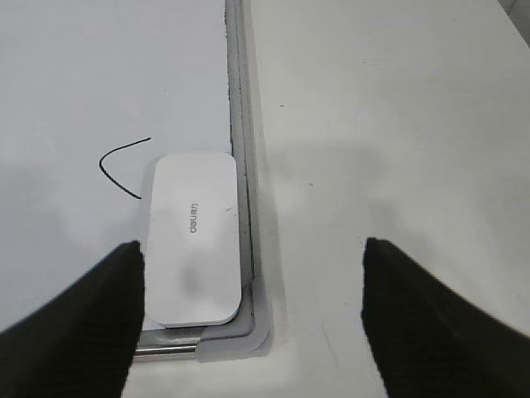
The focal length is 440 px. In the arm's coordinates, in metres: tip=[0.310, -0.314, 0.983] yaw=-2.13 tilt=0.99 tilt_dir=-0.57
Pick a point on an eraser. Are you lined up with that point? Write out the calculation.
Eraser: pixel (193, 238)
Spot straight below the gripper: (240, 374)
Gap right in the picture ≈ -0.032 m
Gap up in the picture ≈ 0.078 m
Picture right, in the arm's axes = (cos(yaw), sin(yaw)) = (cos(-2.13), sin(-2.13)) = (-0.531, -0.848)
Picture up, in the arm's axes = (-sin(yaw), cos(yaw)) = (0.848, -0.531)
Move = gap right × picture right + gap up × picture up = -0.032 × (-0.531, -0.848) + 0.078 × (0.848, -0.531) = (0.083, -0.014) m
New position = tip + move = (0.310, -0.314) + (0.083, -0.014) = (0.393, -0.328) m
Distance to move = √(0.083² + (-0.014)²) = 0.084 m
Lined up (within 0.02 m)? 0.084 ≥ 0.02, so no
